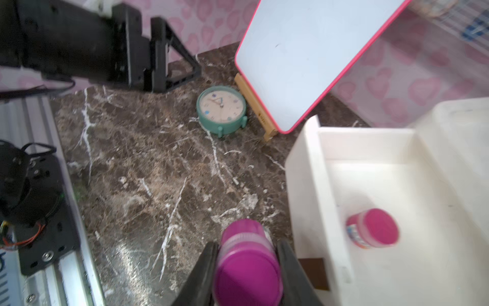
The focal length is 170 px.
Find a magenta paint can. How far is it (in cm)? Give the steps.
Pixel: (247, 276)
Edges: (217, 262), (278, 262)
Size in the image = 278 - 217 = 61 px
True size: about 2.6 cm
Distance = focal length * true size / size in the image = 170 * 2.6 / 61 = 7.2 cm
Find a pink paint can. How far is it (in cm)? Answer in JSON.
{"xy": [372, 230], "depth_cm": 16.3}
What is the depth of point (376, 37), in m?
0.25
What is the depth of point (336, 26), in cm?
28.6
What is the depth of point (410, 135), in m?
0.18
